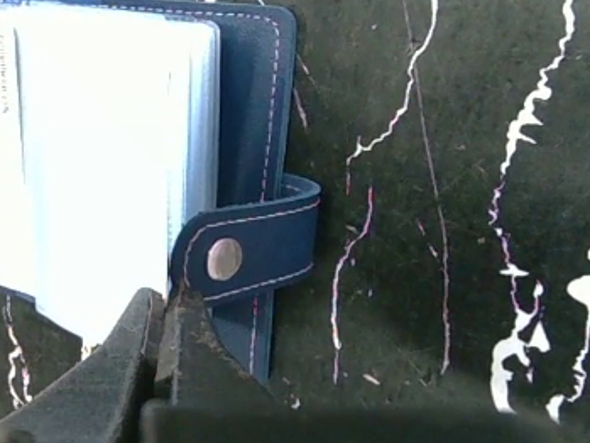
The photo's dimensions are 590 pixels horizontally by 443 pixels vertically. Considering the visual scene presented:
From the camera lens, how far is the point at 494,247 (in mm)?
169

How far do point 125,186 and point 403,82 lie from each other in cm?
7.7

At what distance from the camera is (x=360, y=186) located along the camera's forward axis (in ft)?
0.591

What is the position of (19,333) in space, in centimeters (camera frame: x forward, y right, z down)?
(25.7, -10.0, 4.1)

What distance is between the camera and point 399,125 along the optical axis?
0.172 meters

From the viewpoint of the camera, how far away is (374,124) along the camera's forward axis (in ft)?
0.573

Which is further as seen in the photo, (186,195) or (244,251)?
(186,195)

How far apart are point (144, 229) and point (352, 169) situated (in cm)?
5.8

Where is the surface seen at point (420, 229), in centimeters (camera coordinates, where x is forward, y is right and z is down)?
(17.6, 2.9, 0.2)

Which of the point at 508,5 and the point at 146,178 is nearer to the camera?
the point at 508,5

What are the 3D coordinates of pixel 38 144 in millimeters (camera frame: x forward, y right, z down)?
(209, -76, -23)

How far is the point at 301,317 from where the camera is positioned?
19.7cm

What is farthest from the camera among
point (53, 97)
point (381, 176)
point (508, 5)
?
point (53, 97)

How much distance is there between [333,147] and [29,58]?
9.1 centimetres

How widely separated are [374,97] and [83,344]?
13.2 cm

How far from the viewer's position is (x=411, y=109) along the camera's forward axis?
0.556ft

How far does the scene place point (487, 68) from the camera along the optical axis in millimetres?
160

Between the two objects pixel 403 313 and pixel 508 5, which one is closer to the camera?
pixel 508 5

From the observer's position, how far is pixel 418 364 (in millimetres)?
185

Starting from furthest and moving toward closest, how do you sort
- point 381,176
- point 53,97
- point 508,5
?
point 53,97 > point 381,176 > point 508,5

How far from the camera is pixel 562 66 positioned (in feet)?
0.503

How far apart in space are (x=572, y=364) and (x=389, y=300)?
0.042 m

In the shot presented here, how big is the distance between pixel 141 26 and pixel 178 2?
15 mm
